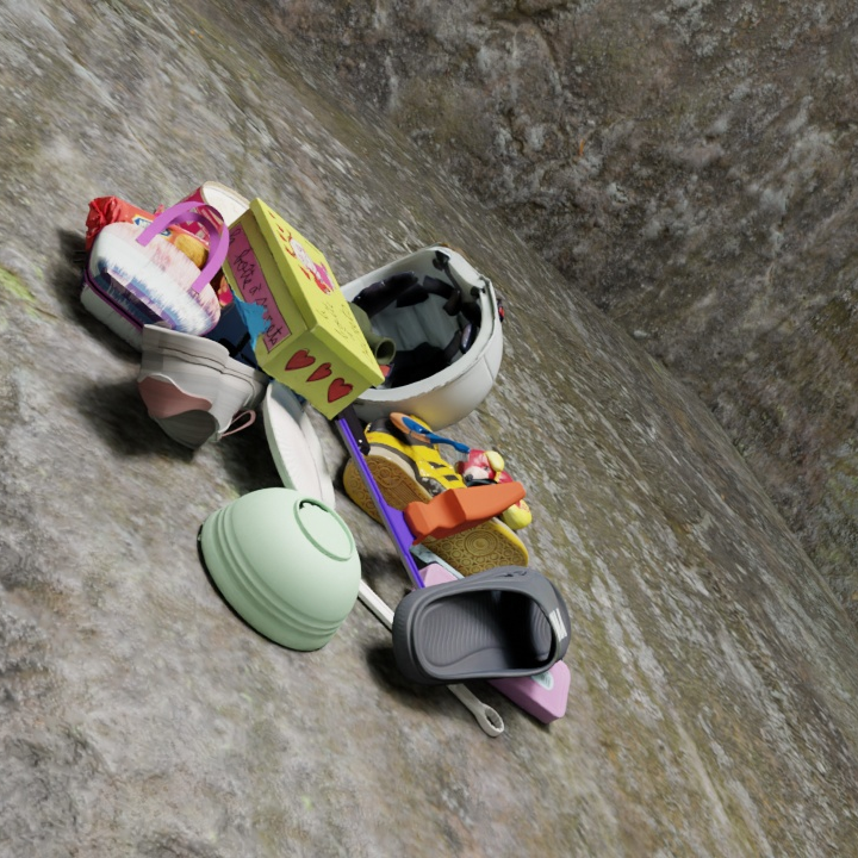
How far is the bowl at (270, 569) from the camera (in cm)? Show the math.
Opposite edges: (286, 488), (286, 648)
Physical size across the line of sight ~ 13.6 cm
Size in the image = 648 - 488 = 160 px
Focal length ~ 1090 px
Distance from the camera = focal length * physical size / size in the image = 1090 * 13.6 / 160 = 92.7 cm
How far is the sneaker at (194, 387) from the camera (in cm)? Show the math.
Opposite edges: (137, 381), (267, 381)
Physical size across the line of sight ~ 12.0 cm
Size in the image = 267 - 137 = 130 px
Distance from the camera = focal length * physical size / size in the image = 1090 * 12.0 / 130 = 100.6 cm
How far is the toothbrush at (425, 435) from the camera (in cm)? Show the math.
Opposite edges: (390, 413), (467, 454)
Physical size across the line of sight ~ 9.4 cm
Size in the image = sqrt((467 - 390)**2 + (454 - 413)**2) = 87 px
Distance from the camera = focal length * physical size / size in the image = 1090 * 9.4 / 87 = 117.8 cm
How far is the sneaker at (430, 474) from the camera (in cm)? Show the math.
Opposite edges: (382, 418), (521, 566)
Physical size across the line of sight ~ 23.0 cm
Size in the image = sqrt((521 - 382)**2 + (566 - 418)**2) = 203 px
Distance from the camera = focal length * physical size / size in the image = 1090 * 23.0 / 203 = 123.5 cm
